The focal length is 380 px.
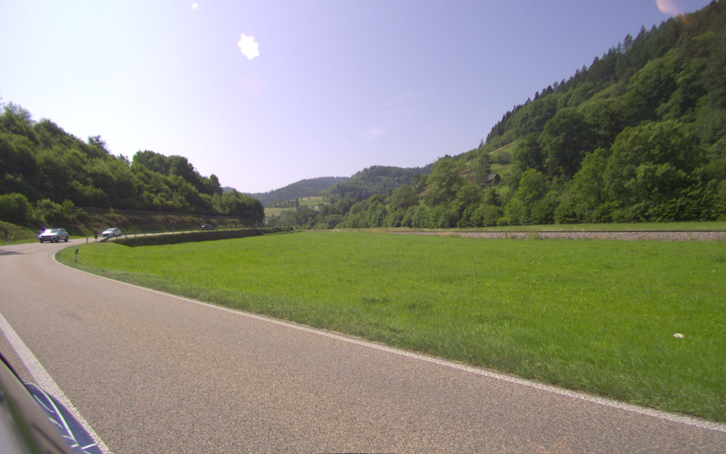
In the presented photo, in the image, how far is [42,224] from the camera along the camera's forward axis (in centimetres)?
6040

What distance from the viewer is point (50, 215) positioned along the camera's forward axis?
2502 inches

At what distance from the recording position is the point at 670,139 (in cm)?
6431

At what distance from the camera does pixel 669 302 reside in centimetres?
957

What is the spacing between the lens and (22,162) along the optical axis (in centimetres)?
7187

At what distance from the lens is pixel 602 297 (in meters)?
10.5

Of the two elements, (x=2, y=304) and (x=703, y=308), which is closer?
(x=2, y=304)

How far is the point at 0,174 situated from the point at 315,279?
3109 inches

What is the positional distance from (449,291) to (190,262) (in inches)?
1125

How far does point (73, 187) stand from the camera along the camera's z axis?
248 ft

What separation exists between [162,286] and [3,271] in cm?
1053

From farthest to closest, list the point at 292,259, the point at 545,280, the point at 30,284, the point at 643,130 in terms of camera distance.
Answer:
the point at 643,130
the point at 292,259
the point at 545,280
the point at 30,284

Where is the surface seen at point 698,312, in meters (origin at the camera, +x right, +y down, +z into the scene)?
(7.63, 1.89, 8.43)

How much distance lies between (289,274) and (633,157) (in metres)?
69.6

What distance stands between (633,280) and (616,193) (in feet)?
237

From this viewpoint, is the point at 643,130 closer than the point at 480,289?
No

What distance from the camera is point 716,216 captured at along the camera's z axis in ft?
184

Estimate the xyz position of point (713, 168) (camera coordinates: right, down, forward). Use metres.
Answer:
(62.57, -9.79, 66.28)

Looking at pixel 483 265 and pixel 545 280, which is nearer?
pixel 545 280

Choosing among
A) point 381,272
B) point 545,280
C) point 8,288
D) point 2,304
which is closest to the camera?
point 2,304

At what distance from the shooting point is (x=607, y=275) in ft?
48.0

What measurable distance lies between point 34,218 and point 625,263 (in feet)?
250

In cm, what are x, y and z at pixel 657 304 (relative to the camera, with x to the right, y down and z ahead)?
(744, 191, 935)
